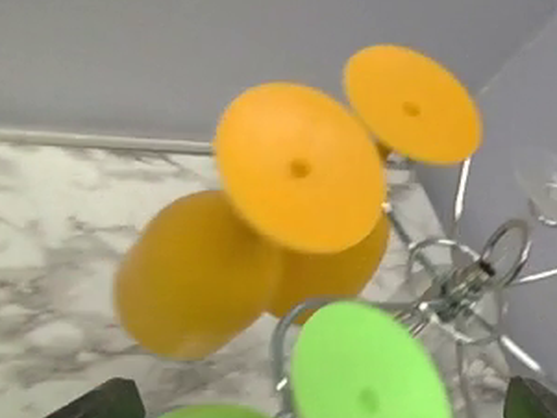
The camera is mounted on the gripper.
The point at x=265, y=368 is it farther from camera than the point at x=554, y=198?
Yes
Could you tell me how far apart the point at x=258, y=156 and the point at x=95, y=117 really are? Report lengths in cm. Leave out the unit.
46
Is it the point at x=95, y=117 or the point at x=445, y=400 that's farther from the camera?
point at x=95, y=117
closer one? the point at x=258, y=156 / the point at x=80, y=69
point at x=258, y=156
For this image, is the point at x=308, y=49 less than 100 centimeters away from the camera?
Yes
How far does the point at x=265, y=368 sit from the point at x=445, y=400? Report lengths in cm. Leave out the unit.
40
Could you tell me how far apart the point at x=554, y=198 and the point at x=308, y=49 really are? Report lengths in cm. Leave out the unit.
39
